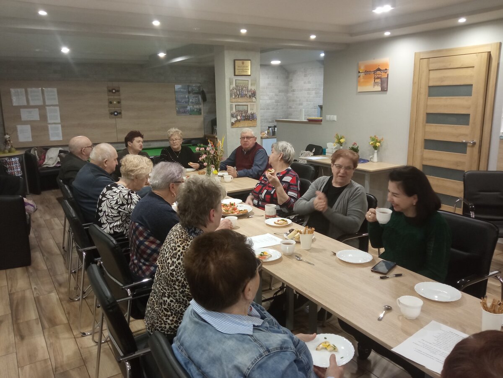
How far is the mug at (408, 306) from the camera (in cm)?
159.2
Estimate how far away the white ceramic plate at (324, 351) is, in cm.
145.7
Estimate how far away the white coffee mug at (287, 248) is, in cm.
231.8
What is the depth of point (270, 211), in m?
2.96
